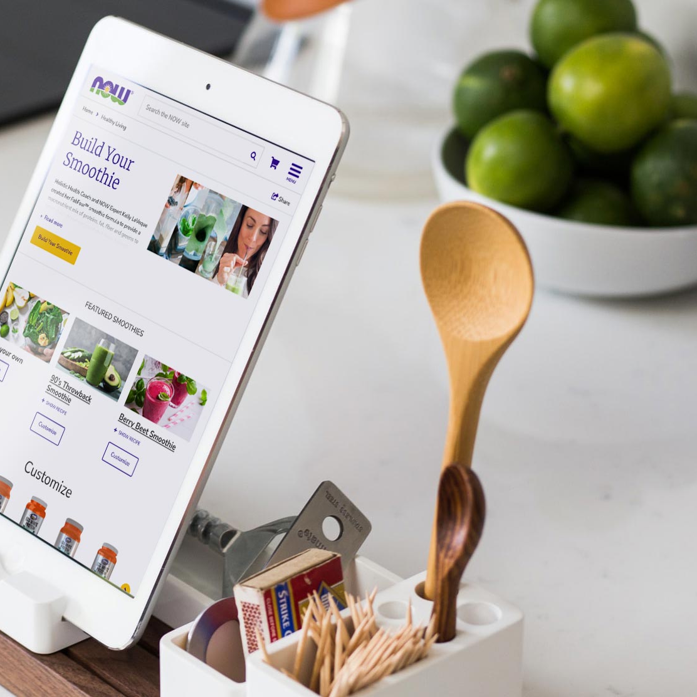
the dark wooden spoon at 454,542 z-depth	58 cm
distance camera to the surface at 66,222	69 cm
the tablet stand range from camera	67 cm
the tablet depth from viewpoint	67 cm
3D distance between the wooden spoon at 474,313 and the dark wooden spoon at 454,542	8 cm
